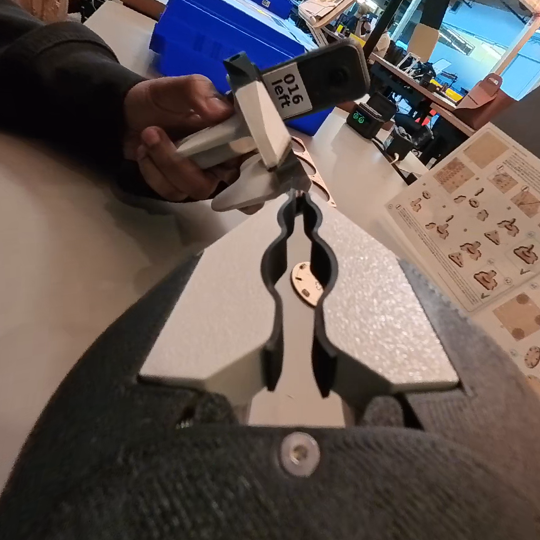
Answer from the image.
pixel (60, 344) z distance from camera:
18.1 cm
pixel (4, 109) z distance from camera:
25.5 cm
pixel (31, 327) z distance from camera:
18.1 cm
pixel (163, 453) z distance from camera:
5.6 cm
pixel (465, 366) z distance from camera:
6.6 cm
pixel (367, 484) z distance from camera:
5.1 cm
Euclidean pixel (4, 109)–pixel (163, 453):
30.8 cm
